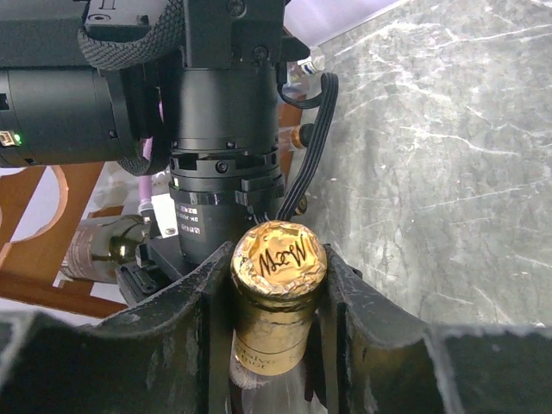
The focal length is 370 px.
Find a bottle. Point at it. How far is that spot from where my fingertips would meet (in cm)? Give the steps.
Where the fingertips would meet: pixel (281, 253), depth ≈ 14.9 cm
Bottle: pixel (108, 237), depth ≈ 37.1 cm
Forward = object depth − fingertip depth = 37.1 − 14.9 = 22.2 cm
Right of the fingertips ≈ -18.3 cm
Down from the fingertips ≈ 1.1 cm
Distance = √(forward² + right² + down²) = √(22.2² + (-18.3)² + 1.1²) = 28.8 cm
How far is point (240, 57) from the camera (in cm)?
15.7
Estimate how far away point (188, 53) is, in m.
0.150
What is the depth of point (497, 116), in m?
0.355
